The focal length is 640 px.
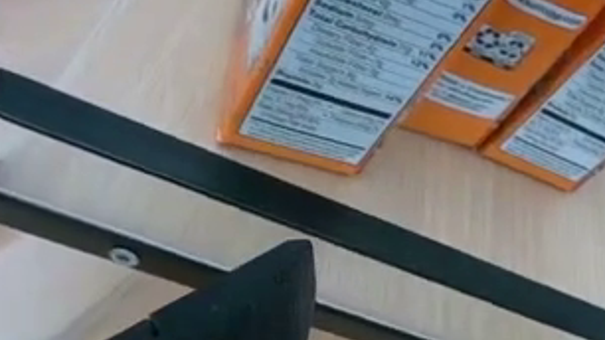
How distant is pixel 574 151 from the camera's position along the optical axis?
0.218m

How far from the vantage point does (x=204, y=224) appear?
0.581 feet

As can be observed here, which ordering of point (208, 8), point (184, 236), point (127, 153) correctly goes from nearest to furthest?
point (127, 153) < point (184, 236) < point (208, 8)

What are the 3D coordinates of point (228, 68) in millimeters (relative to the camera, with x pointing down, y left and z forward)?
(-32, 22, 209)

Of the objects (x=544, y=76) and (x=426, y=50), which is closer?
(x=426, y=50)

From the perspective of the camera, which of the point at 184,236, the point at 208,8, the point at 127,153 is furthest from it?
the point at 208,8

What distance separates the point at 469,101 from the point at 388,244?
7.5cm

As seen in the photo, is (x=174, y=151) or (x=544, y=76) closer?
(x=174, y=151)

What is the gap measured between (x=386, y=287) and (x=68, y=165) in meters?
0.091

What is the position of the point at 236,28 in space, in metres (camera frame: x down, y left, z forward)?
(-0.047, 0.021, 0.222)

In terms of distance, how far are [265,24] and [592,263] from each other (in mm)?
148

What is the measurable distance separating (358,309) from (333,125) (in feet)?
0.172

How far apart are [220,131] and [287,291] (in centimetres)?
10.3

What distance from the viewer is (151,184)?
0.178m

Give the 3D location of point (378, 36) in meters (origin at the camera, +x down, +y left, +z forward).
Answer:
(-0.032, -0.019, 0.155)

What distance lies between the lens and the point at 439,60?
6.27 inches

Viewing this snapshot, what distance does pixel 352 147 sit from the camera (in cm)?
19.1

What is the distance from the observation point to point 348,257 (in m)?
0.191

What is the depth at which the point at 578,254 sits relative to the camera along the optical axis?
0.739 feet

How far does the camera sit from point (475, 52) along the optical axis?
187 mm

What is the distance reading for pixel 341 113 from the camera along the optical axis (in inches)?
7.05

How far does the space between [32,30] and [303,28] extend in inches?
10.80
